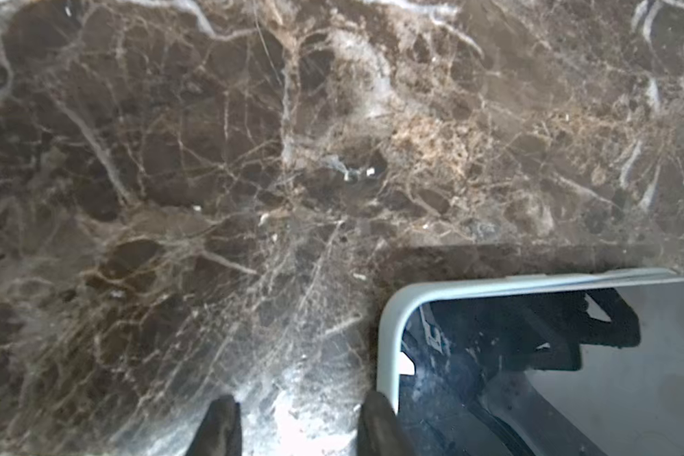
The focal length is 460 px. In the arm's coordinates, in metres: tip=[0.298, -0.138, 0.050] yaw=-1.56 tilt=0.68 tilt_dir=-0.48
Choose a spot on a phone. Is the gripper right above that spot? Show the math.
Phone: pixel (538, 376)
Going straight down, the gripper lands at: (238, 365)
Gap right in the picture ≈ 0.105 m
Gap up in the picture ≈ -0.012 m
Picture right, in the arm's axes = (cos(yaw), sin(yaw)) = (cos(-1.56), sin(-1.56)) = (0.011, -1.000)
Picture up, in the arm's axes = (-sin(yaw), cos(yaw)) = (1.000, 0.011)
Move = gap right * picture right + gap up * picture up = 0.105 * (0.011, -1.000) + (-0.012) * (1.000, 0.011) = (-0.011, -0.105) m
New position = tip + move = (0.298, -0.138) + (-0.011, -0.105) = (0.287, -0.243) m
Distance to move = sqrt((-0.011)^2 + (-0.105)^2) = 0.106 m
Lined up (within 0.02 m)? 0.106 >= 0.02, so no
